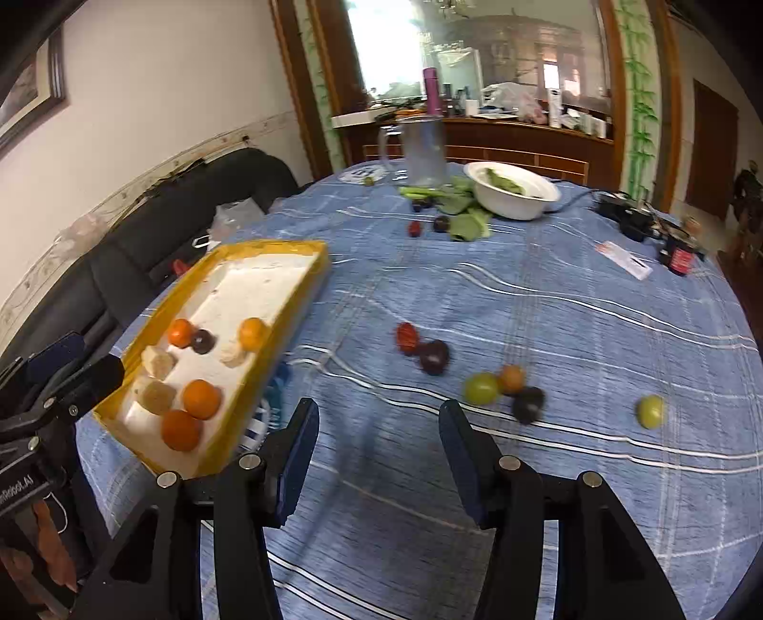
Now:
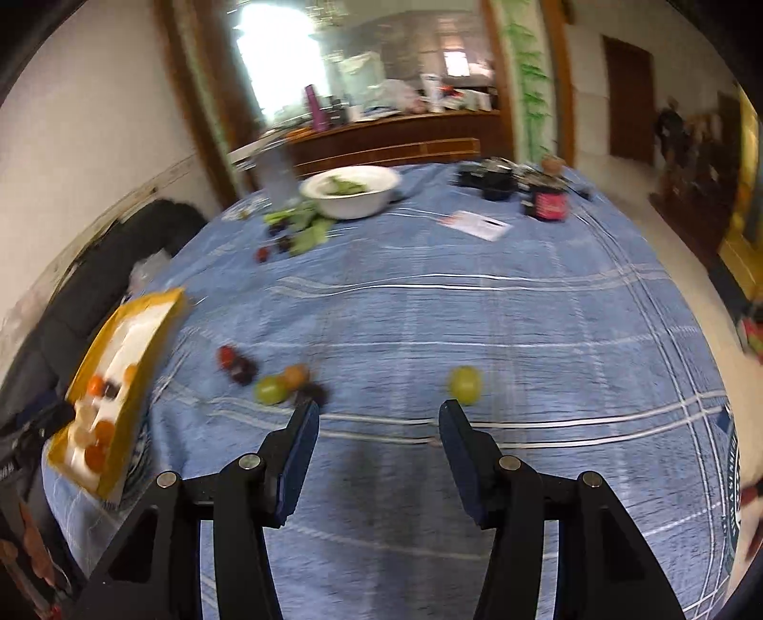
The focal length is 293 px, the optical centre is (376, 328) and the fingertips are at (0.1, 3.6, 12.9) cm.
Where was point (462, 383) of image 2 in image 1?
[652, 410]
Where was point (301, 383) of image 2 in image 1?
[517, 387]
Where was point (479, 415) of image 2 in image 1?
[654, 438]
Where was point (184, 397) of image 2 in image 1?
[354, 376]
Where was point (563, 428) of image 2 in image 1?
[699, 457]
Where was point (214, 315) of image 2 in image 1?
[378, 284]
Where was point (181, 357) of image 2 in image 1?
[344, 325]
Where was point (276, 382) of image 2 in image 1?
[495, 381]
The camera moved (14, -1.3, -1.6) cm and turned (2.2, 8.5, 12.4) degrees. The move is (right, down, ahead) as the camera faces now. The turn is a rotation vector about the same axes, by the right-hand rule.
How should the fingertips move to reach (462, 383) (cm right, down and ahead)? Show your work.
Same point in image 1: (652, 410)
Lens distortion: too large to triangulate
Depth ≈ 18.3 cm
Right of the camera ≈ 5.6 cm
Down from the camera ≈ 3.5 cm
From the fingertips = (right, down, depth) - fingertips = (5.6, 3.5, 18.3) - (0.1, 3.6, 12.9) = (5.5, -0.1, 5.4) cm
Between the fingers? no
